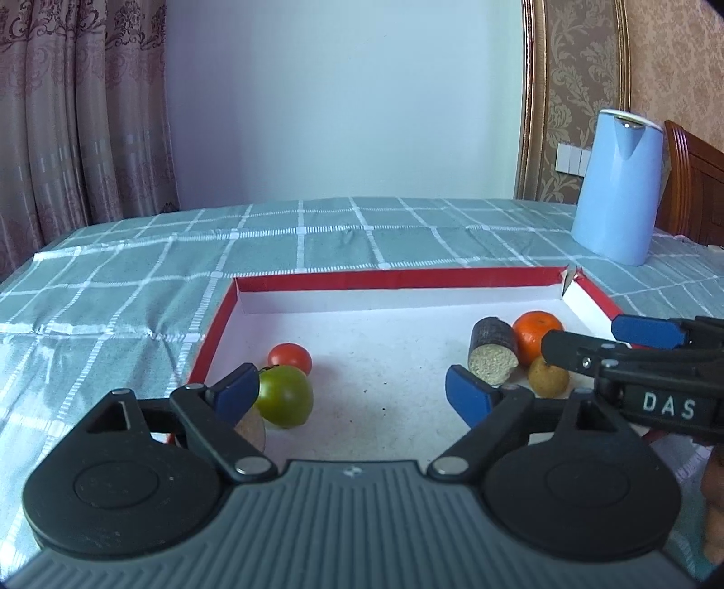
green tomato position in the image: column 285, row 396
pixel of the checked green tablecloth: column 136, row 290
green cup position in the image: no green cup in view
